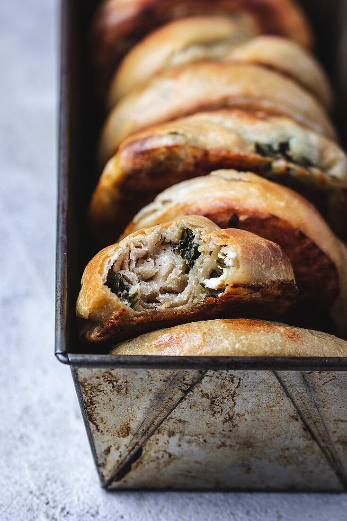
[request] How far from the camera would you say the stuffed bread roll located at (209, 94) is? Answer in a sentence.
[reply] The stuffed bread roll located at (209, 94) sits about 324 mm away.
